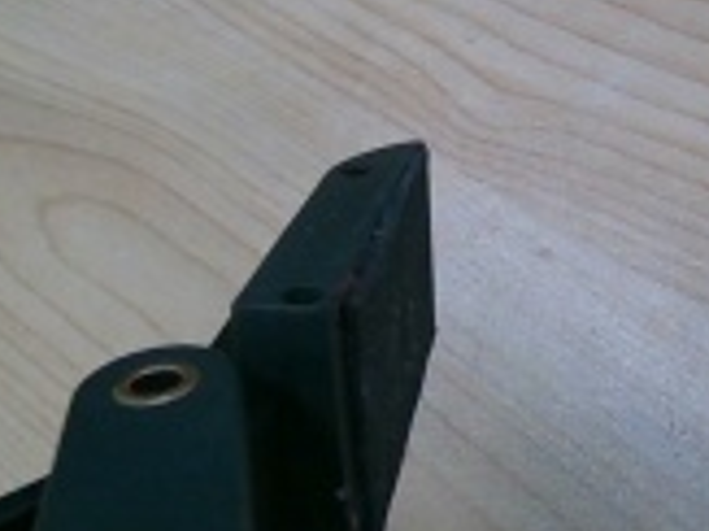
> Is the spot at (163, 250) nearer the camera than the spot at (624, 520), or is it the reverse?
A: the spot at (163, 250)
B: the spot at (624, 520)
B: the spot at (624, 520)
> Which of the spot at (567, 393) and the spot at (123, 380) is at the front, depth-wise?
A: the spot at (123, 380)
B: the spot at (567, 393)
A: the spot at (123, 380)
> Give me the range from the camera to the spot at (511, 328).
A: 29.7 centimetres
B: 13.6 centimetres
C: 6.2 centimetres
B: 13.6 centimetres
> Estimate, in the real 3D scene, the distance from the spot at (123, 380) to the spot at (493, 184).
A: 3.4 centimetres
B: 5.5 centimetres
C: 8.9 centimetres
C: 8.9 centimetres
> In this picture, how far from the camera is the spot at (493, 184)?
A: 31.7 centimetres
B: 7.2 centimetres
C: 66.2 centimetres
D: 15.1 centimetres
D: 15.1 centimetres
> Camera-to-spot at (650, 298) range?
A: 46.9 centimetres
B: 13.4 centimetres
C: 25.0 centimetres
B: 13.4 centimetres
